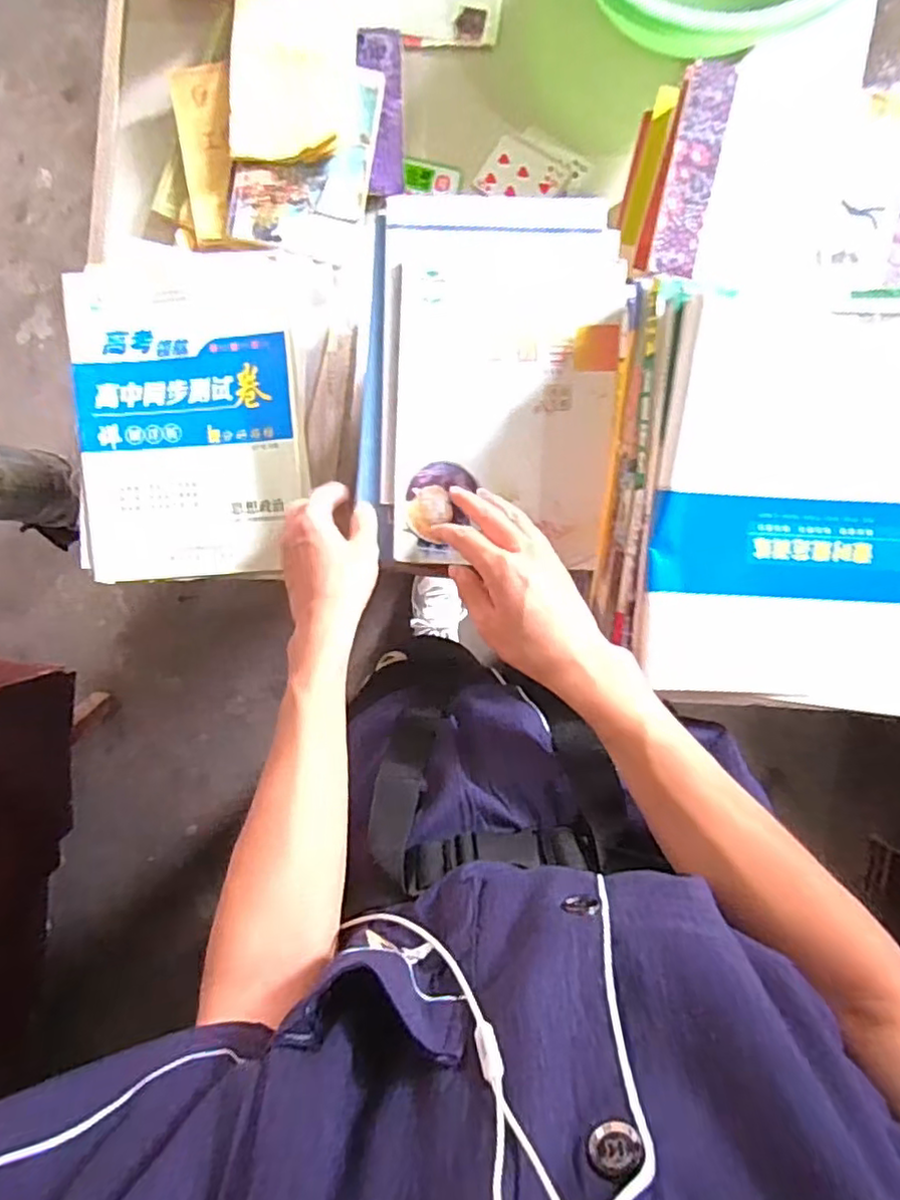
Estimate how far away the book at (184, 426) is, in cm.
60.9
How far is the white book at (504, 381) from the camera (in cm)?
53.9
